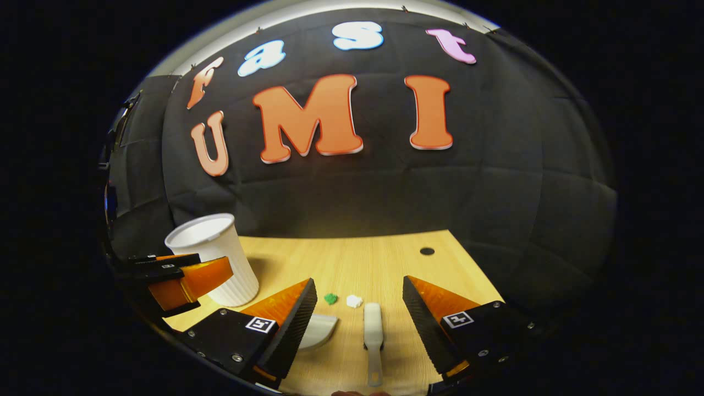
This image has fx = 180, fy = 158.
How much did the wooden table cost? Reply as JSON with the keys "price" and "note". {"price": null, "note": "The photo can't show what the table cost."}
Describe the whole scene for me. A fisheye view looks past a gripper's black and orange fingers at a light wooden table, with a white ribbed bin on the left and a white brush-like tool, part of a pale pan and small green and white scraps near the middle. Behind the table hangs a dark cloth with large colourful letters reading "Fast UMI".
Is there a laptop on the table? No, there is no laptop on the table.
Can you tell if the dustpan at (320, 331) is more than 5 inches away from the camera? yes
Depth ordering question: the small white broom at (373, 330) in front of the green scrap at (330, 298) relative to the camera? yes
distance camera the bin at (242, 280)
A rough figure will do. roughly 13 inches
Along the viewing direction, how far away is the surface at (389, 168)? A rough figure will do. roughly 23 inches
